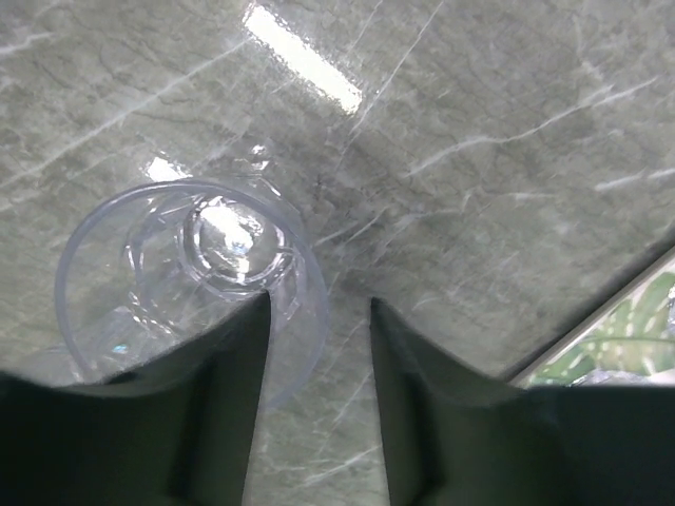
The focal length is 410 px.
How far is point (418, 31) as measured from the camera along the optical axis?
0.188m

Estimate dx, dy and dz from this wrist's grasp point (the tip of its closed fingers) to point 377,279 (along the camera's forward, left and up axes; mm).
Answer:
(75, -28, 5)

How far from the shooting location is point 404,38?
0.189 metres

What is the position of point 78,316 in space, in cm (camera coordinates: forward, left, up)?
(22.0, 13.9, -3.3)

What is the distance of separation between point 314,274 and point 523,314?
122mm

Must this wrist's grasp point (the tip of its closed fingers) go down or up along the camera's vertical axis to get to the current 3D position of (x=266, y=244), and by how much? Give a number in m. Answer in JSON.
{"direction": "up", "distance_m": 0.024}

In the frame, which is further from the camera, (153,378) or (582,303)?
(582,303)

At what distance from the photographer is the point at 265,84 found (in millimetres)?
191

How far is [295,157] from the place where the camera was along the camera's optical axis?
20.2 centimetres

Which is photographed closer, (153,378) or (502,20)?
(153,378)

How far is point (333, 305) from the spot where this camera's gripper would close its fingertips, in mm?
79

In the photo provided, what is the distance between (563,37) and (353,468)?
0.267 m

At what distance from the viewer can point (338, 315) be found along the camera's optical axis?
0.229 meters

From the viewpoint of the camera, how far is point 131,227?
8.16 inches

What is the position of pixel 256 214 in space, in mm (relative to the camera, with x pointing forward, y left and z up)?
(209, 40, 21)

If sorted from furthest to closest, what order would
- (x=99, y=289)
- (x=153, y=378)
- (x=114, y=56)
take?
(x=99, y=289)
(x=114, y=56)
(x=153, y=378)

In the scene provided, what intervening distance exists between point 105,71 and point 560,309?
0.870 ft

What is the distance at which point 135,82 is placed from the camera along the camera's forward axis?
188mm

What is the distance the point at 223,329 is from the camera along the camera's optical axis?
0.352 ft

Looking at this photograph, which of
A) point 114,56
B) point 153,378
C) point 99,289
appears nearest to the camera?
point 153,378

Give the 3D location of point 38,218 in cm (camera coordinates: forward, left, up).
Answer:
(20.3, 14.8, 1.8)

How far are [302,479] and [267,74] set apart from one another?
239 mm

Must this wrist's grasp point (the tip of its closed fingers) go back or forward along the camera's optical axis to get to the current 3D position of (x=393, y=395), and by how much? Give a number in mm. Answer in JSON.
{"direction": "back", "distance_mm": 72}

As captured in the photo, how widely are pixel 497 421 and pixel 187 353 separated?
0.235ft

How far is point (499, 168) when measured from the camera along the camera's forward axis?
209 millimetres

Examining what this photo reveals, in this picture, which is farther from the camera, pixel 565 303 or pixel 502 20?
pixel 565 303

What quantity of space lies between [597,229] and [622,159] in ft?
0.123
